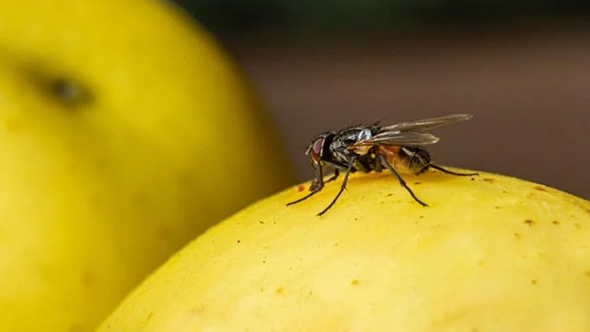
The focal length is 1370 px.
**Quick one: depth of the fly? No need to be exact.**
approx. 0.08 m

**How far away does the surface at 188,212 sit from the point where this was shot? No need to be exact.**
approx. 0.10 m

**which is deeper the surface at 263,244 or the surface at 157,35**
the surface at 157,35

